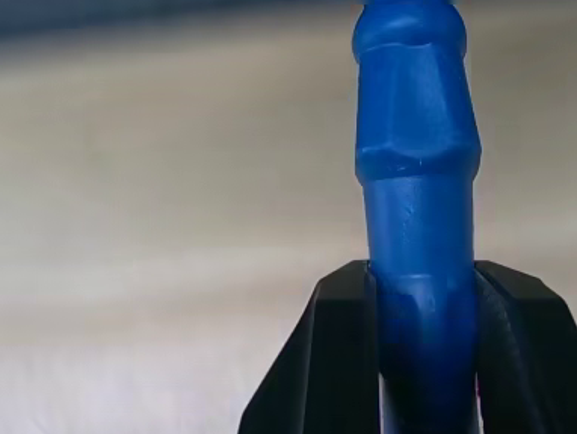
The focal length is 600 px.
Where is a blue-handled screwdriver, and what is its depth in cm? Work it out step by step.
Position in the image: (416, 238)
Edge pixels: (371, 263), (472, 259)
Span in pixels = √((472 − 371)² + (263 − 259)²) = 101 px
Actual span ≈ 1.5 cm
Distance from the camera = focal length × actual span ÷ span in pixels = 600 × 1.5 ÷ 101 = 8.9 cm
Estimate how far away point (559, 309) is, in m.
0.08
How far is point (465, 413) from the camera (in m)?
0.09
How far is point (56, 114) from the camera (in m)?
0.24
